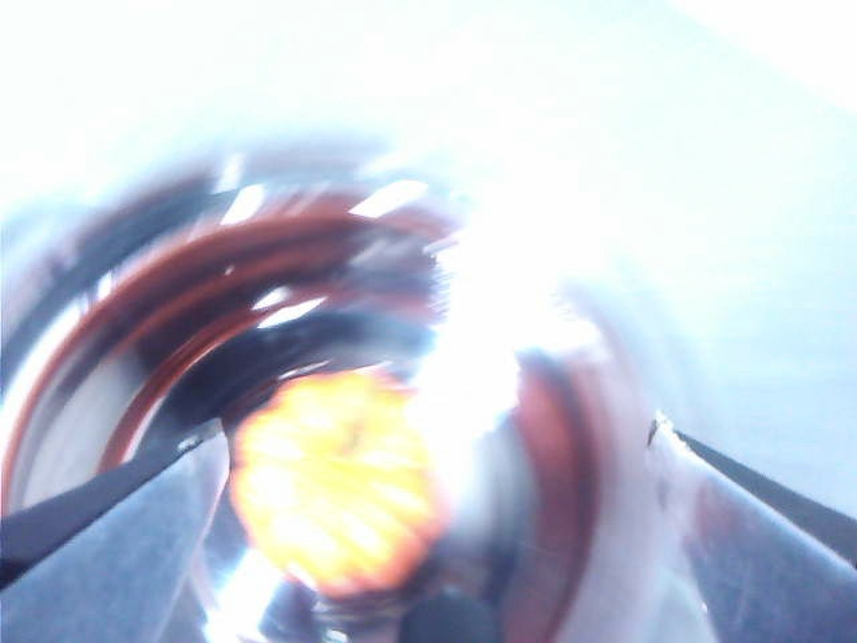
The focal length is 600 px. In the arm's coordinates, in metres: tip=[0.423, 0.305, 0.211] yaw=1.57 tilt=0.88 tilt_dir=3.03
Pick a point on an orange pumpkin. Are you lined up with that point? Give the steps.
Orange pumpkin: at (336, 484)
Where the gripper would land, going straight down: (401, 515)
Error right in the picture: about -0.023 m
Error up in the picture: about 0.009 m
Picture right, in the arm's axes = (cos(yaw), sin(yaw)) = (cos(1.57), sin(1.57)) = (0.001, 1.000)
Picture up, in the arm's axes = (-sin(yaw), cos(yaw)) = (-1.000, 0.001)
Move = error right * picture right + error up * picture up = -0.023 * (0.001, 1.000) + 0.009 * (-1.000, 0.001) = (-0.009, -0.023) m
Goal = tip + move = (0.423, 0.305) + (-0.009, -0.023) = (0.414, 0.282) m
Length of the move = sqrt((-0.009)^2 + (-0.023)^2) = 0.025 m
Lined up (within 0.02 m)? 0.025 >= 0.02, so no
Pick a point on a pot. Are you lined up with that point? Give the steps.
Pot: at (162, 336)
Where the gripper would land, going straight down: (401, 515)
Error right in the picture: about -0.102 m
Error up in the picture: about 0.074 m
Picture right, in the arm's axes = (cos(yaw), sin(yaw)) = (cos(1.57), sin(1.57)) = (0.001, 1.000)
Picture up, in the arm's axes = (-sin(yaw), cos(yaw)) = (-1.000, 0.001)
Move = error right * picture right + error up * picture up = -0.102 * (0.001, 1.000) + 0.074 * (-1.000, 0.001) = (-0.074, -0.102) m
Goal = tip + move = (0.423, 0.305) + (-0.074, -0.102) = (0.349, 0.203) m
Length of the move = sqrt((-0.074)^2 + (-0.102)^2) = 0.126 m
Lined up (within 0.02 m)? 0.126 >= 0.02, so no
